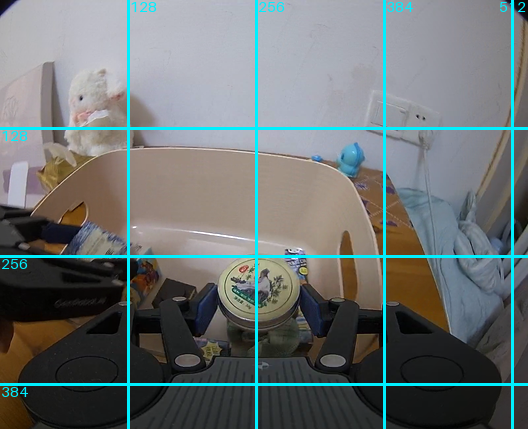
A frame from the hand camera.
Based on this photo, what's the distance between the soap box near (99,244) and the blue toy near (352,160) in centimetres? Roughly 43.0 centimetres
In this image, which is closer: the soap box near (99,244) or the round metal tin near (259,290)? The round metal tin
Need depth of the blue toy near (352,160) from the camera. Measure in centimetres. Roughly 43.6 centimetres
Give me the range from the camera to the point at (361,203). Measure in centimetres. Roughly 19.5 centimetres
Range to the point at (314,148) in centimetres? Roughly 50.4 centimetres
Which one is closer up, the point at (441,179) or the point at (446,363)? The point at (446,363)
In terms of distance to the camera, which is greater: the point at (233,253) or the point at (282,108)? The point at (282,108)
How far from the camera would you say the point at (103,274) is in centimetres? Roughly 13.0 centimetres
